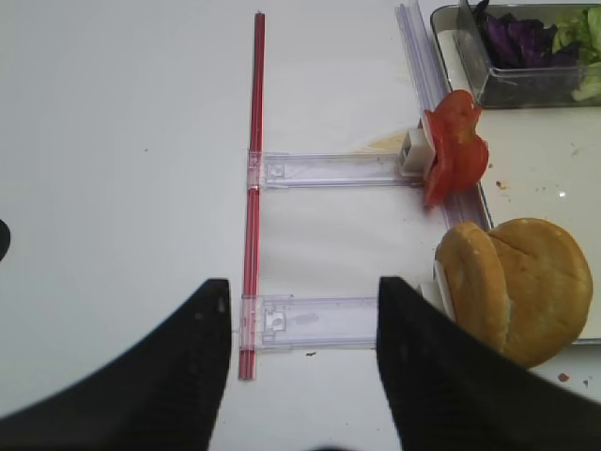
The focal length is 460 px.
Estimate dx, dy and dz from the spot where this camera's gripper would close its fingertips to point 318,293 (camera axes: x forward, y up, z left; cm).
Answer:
(22.4, -3.9, -1.2)

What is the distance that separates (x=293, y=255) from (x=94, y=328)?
6.02 inches

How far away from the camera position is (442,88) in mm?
459

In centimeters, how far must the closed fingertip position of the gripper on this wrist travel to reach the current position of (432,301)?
19.3

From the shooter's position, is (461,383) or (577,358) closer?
(461,383)

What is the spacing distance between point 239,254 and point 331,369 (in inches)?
4.38

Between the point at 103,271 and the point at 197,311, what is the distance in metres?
0.29

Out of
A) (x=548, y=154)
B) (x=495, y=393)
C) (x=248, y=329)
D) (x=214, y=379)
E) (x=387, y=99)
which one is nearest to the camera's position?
(x=495, y=393)

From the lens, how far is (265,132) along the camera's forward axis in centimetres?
43.3

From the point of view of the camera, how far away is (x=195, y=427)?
86mm

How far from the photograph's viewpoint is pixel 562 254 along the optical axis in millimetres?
269

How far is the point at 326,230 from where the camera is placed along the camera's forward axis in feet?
1.23

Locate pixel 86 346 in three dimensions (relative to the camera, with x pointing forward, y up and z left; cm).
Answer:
(32.5, -10.0, 15.0)

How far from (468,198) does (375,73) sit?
174 millimetres

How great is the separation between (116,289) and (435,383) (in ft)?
1.04

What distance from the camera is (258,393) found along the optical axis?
1.010ft

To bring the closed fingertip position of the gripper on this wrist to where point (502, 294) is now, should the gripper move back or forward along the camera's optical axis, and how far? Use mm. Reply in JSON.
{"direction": "forward", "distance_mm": 124}

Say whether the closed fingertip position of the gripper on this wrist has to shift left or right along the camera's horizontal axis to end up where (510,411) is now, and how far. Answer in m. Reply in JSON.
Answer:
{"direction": "right", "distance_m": 0.026}

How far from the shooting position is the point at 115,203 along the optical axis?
1.277 feet

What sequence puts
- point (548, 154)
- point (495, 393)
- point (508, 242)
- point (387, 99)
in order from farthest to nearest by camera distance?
point (387, 99)
point (548, 154)
point (508, 242)
point (495, 393)

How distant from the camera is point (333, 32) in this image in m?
0.51

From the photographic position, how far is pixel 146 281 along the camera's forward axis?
351mm

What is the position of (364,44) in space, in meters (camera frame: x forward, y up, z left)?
(0.502, 0.173, -0.069)

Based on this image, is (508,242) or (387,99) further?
(387,99)

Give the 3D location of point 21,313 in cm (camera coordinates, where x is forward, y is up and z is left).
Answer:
(33.8, -8.0, 20.4)

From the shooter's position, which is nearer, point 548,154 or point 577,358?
point 577,358

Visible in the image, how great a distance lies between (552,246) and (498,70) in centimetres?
19.6
